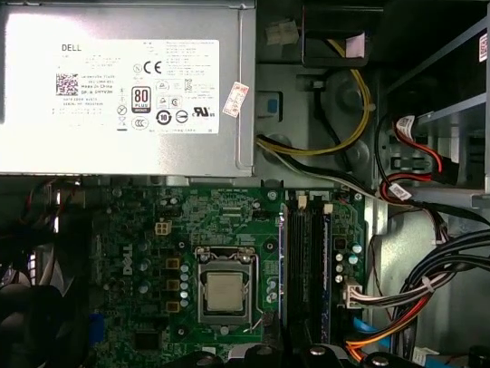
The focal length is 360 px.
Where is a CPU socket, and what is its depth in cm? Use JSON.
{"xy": [227, 278], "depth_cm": 30.0}
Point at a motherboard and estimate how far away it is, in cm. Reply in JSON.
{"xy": [191, 266], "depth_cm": 30.4}
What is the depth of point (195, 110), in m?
0.162
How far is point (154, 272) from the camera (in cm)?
30.5
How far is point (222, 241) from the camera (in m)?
0.306
